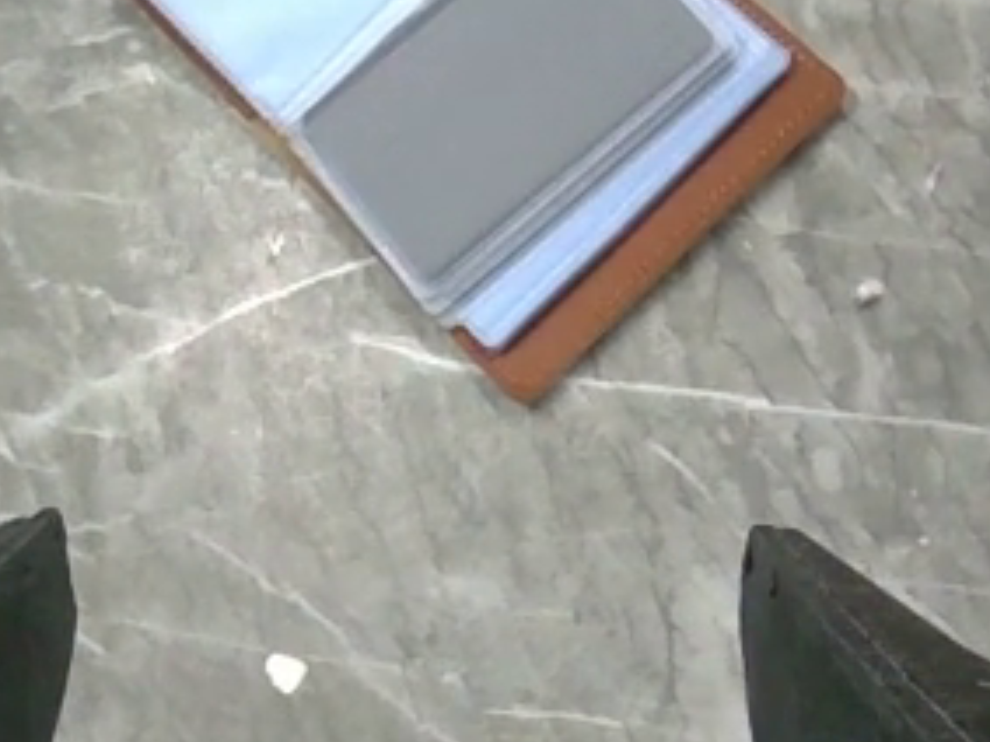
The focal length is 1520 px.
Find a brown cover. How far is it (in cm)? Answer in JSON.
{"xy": [802, 99], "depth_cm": 34.1}
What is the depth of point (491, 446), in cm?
35.6
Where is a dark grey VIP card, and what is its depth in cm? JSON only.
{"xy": [554, 43], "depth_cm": 35.2}
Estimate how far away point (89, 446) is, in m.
0.38
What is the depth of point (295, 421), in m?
0.37
